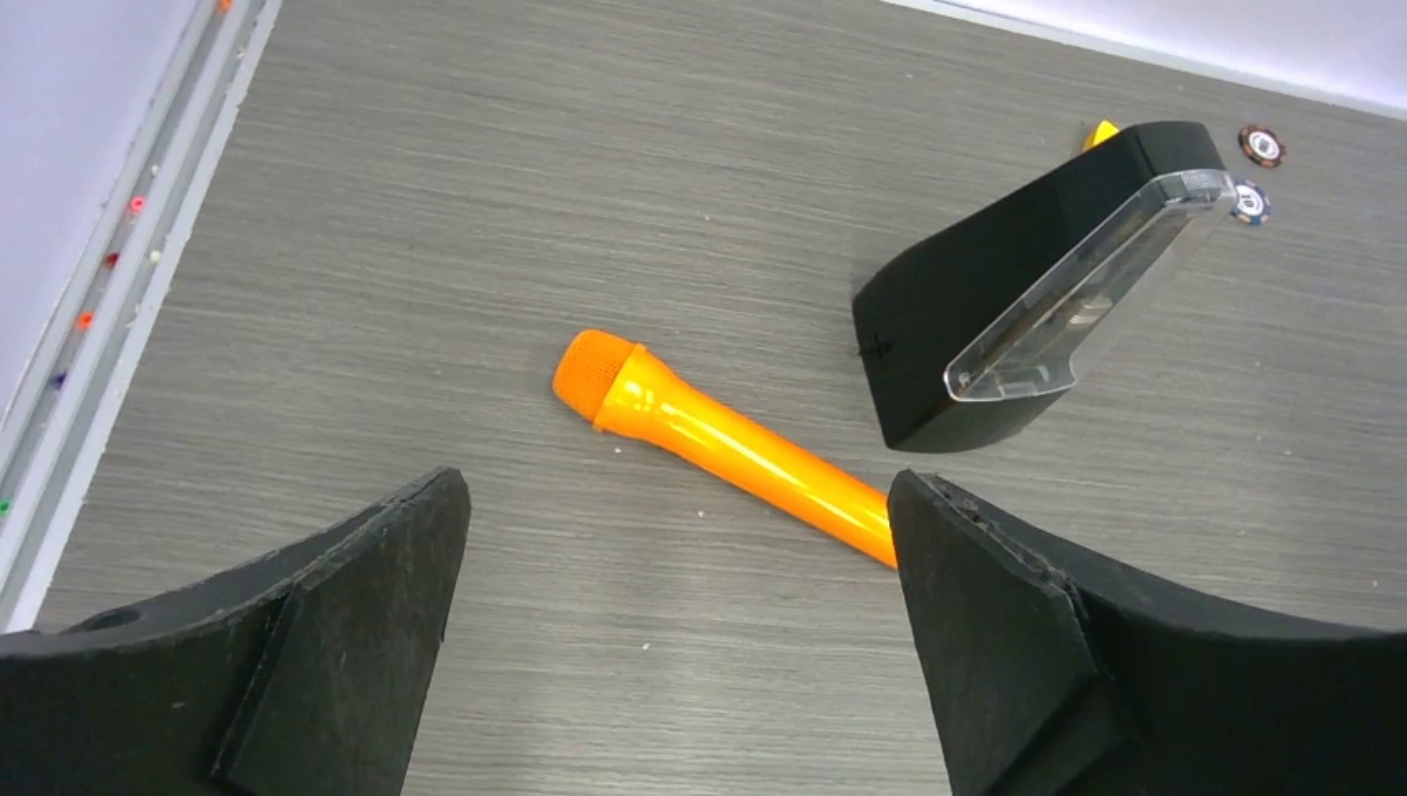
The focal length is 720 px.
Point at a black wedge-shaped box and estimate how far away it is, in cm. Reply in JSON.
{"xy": [1037, 309], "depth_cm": 31.5}
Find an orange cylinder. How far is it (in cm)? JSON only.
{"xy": [730, 446], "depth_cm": 36.3}
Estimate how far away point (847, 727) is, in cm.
35.9
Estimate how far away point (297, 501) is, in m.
0.349
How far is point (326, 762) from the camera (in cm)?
8.8
